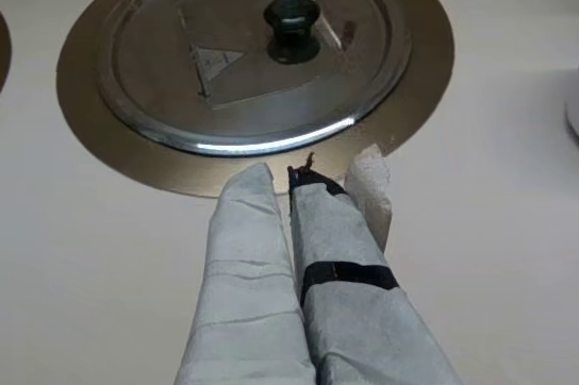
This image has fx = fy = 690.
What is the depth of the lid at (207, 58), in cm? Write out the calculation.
Actual span ≈ 22.9 cm
Edges: (99, 79), (405, 22)
Apparent span = sqrt((405 - 99)^2 + (79 - 22)^2) = 311 px
Distance from the camera = focal length * actual span / apparent span = 690 * 22.9 / 311 = 50.8 cm
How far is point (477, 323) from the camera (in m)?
0.361
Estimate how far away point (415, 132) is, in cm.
44.6
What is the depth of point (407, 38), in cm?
49.6
